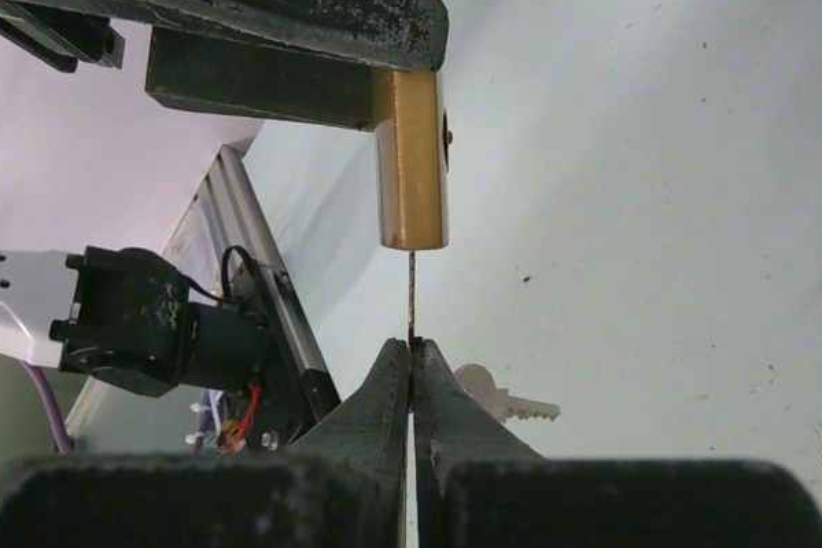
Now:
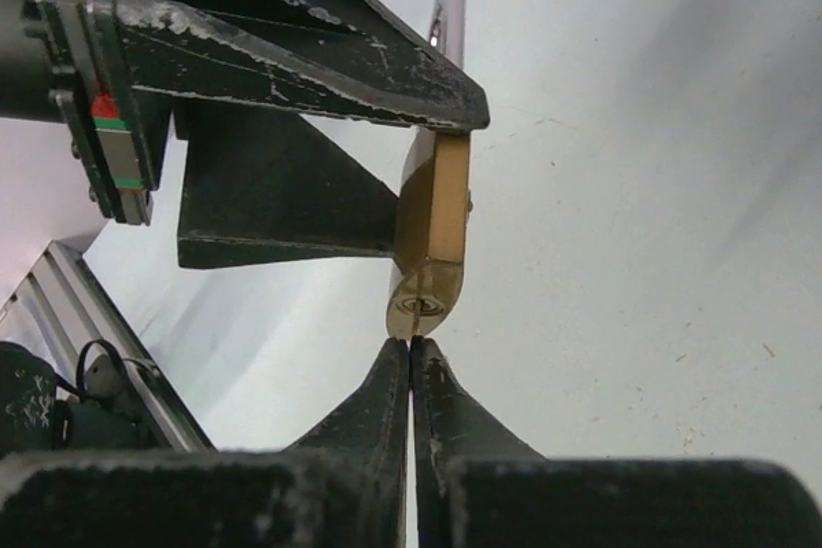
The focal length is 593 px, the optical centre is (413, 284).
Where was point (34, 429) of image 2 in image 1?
[165, 330]
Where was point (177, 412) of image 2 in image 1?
[299, 319]
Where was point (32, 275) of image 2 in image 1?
[208, 177]
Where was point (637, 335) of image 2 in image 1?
[782, 293]
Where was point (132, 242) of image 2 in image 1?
[280, 143]
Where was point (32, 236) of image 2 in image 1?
[207, 140]
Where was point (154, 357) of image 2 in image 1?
[285, 263]
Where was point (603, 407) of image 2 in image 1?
[717, 382]
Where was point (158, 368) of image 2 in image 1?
[287, 275]
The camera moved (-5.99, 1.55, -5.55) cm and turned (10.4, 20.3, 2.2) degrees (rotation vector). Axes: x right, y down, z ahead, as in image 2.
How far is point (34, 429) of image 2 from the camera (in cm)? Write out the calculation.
In image 1: (165, 330)
Lens distortion: small
Without the rotation = (165, 330) rotated by (-10.4, -20.3, -2.2) degrees = (-153, 488)
Parallax in x = -153 - 34 = -187 px
Pixels from centre = -153 - 413 = -566 px
Depth = (focal length × move right - pixels from centre × move ahead) / parallax = (593 × (-5.99) - (-566) × (-5.55)) / (-187) = (-3552.07 - 3141.3) / (-187) = -6693.37 / (-187) = 35.8 cm
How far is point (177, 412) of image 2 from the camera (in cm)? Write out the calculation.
In image 1: (299, 319)
Lens distortion: small
Without the rotation = (299, 319) rotated by (-10.4, -20.3, -2.2) degrees = (50, 454)
Parallax in x = 50 - 177 = -127 px
Pixels from centre = 50 - 413 = -363 px
Depth = (focal length × move right - pixels from centre × move ahead) / parallax = (593 × (-5.99) - (-363) × (-5.55)) / (-127) = (-3552.07 - 2014.65) / (-127) = -5566.72 / (-127) = 43.8 cm
